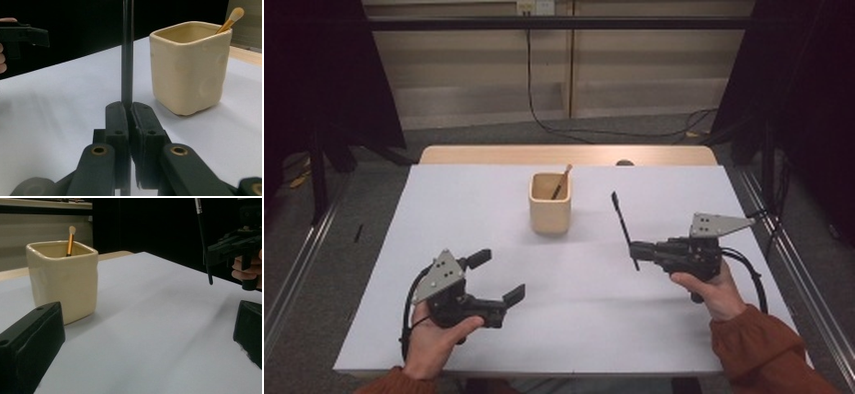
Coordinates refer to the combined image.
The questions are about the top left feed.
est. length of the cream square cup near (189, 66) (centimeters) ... 13.8
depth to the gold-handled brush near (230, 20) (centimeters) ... 23.7
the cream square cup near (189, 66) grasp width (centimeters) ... 9.8
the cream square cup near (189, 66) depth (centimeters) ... 24.1
